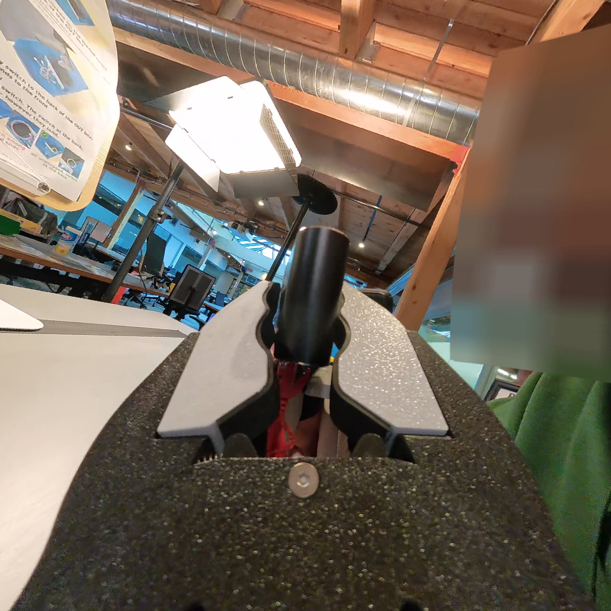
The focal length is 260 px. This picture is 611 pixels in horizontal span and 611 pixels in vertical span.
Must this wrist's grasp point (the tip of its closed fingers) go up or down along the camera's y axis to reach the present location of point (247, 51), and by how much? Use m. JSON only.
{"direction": "up", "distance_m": 1.823}

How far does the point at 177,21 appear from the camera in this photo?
1.921 m

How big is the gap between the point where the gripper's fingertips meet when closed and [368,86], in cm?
217.1

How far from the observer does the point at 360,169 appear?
7.558 ft

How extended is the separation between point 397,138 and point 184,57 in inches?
86.17

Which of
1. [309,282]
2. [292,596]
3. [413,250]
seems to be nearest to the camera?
[292,596]

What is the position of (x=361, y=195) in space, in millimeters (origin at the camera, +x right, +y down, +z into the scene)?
(926, -1803, 4204)

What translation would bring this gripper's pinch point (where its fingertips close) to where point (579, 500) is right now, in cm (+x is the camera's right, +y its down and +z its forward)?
(22.8, 17.2, 7.0)

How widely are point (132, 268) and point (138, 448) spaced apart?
561.2 centimetres

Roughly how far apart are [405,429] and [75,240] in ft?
7.895

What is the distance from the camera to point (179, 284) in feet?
6.585

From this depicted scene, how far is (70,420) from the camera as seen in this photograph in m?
0.195

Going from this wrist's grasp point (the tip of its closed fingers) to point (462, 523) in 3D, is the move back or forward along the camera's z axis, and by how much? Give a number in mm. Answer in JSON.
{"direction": "back", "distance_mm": 100}

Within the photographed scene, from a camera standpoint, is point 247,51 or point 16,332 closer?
point 16,332

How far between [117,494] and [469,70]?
3.061 m

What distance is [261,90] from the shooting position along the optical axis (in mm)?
512

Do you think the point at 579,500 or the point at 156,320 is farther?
the point at 156,320

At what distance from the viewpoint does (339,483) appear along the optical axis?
0.049 metres

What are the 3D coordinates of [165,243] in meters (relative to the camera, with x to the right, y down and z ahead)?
(-1.614, -0.713, 2.951)

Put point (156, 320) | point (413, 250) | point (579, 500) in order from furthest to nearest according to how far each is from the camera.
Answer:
1. point (413, 250)
2. point (156, 320)
3. point (579, 500)

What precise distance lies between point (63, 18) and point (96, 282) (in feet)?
6.305

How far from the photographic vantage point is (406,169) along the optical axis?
7.376ft

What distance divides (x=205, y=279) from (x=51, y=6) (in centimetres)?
185.7

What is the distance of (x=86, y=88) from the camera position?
37.5cm

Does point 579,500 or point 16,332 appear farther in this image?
point 16,332

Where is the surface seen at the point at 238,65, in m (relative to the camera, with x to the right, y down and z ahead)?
(-0.505, -1.822, 1.943)

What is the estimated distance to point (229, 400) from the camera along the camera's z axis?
68mm
